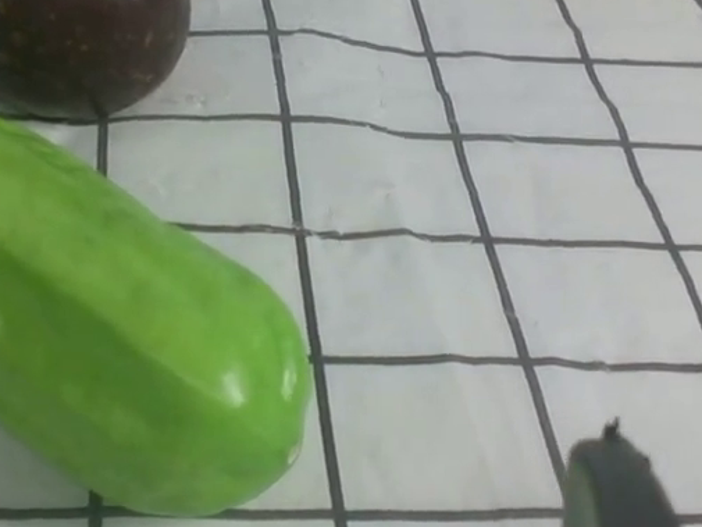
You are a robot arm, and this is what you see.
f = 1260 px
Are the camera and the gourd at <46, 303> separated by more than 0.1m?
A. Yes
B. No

A.

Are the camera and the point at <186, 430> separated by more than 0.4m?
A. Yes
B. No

B.

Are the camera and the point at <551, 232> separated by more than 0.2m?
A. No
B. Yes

B.

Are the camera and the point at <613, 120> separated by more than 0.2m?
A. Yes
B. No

A.

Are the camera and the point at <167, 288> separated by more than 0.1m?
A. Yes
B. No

A.

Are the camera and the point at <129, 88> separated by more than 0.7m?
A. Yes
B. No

B.

